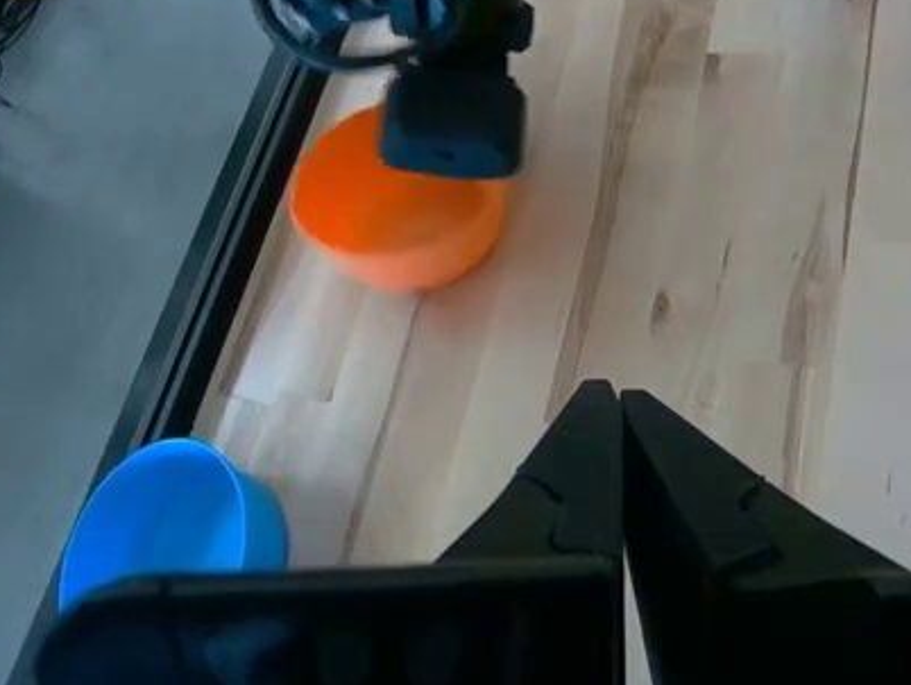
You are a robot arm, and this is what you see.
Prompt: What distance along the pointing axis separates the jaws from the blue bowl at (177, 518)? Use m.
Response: 0.249 metres

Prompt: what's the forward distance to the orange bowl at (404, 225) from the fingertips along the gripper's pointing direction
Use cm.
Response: 33.7 centimetres

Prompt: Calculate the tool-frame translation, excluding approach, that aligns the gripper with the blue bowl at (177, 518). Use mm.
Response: Left: 229 millimetres / down: 208 millimetres

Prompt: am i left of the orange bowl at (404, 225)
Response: No

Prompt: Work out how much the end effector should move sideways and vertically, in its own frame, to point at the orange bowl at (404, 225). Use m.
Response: Left: 0.106 metres / down: 0.060 metres

